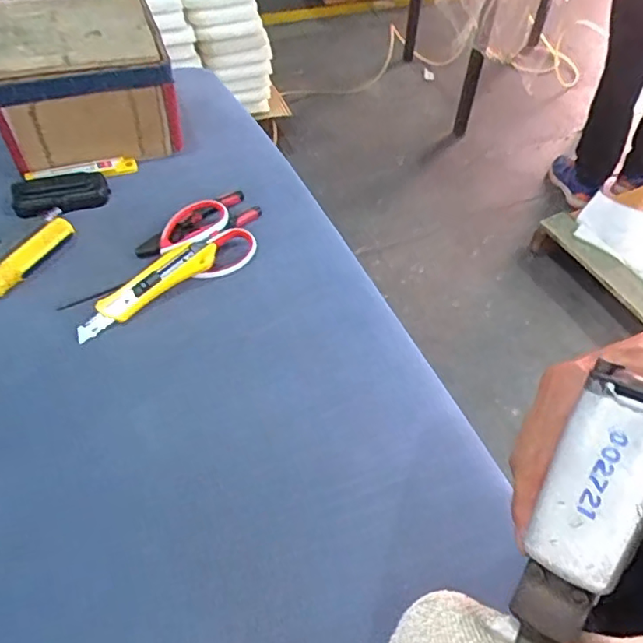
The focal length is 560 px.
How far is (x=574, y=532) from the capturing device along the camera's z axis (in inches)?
9.05

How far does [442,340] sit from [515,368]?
209 millimetres

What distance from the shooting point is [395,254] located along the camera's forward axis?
1.802m

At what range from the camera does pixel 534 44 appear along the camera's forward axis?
96.70 inches

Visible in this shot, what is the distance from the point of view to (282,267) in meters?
0.661

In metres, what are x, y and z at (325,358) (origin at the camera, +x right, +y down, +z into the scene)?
(0.004, 0.039, 0.577)

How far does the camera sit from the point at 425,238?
1.883 m

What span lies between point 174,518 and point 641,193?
72.52 inches

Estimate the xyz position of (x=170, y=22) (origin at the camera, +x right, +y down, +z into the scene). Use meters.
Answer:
(-0.461, -0.916, 1.760)

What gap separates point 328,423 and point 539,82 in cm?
225.3

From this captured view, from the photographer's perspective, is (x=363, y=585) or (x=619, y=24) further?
(x=619, y=24)

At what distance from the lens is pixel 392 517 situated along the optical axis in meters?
0.475

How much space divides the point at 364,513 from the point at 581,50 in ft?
8.574

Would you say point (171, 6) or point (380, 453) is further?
point (171, 6)

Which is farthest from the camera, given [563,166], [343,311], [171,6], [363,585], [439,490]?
[563,166]

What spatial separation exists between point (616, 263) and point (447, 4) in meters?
1.524

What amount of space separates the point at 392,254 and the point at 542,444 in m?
1.560

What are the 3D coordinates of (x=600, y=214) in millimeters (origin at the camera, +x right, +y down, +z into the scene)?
(828, -316, 1666)

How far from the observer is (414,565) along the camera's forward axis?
1.487ft

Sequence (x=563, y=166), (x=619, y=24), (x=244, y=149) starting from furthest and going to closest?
(x=563, y=166) → (x=619, y=24) → (x=244, y=149)

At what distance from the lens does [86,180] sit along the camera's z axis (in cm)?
71.4

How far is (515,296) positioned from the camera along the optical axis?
5.434ft

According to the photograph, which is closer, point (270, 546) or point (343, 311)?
point (270, 546)
